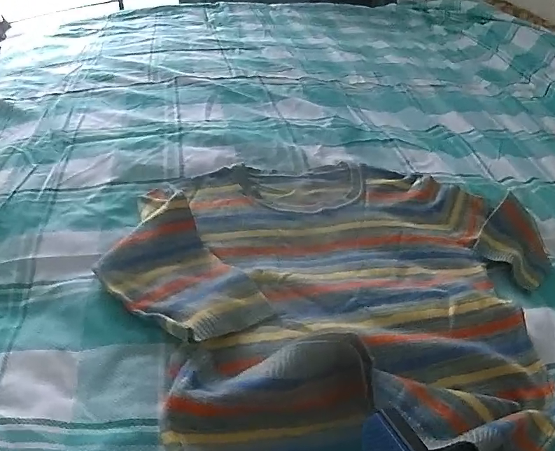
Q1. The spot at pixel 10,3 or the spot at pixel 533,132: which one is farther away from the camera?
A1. the spot at pixel 10,3

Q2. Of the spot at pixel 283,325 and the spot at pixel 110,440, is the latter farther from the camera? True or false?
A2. false

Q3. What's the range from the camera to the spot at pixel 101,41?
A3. about 1142 millimeters

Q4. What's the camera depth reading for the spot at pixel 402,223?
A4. about 551 millimeters

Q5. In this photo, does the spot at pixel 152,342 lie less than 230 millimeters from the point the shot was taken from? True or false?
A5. false

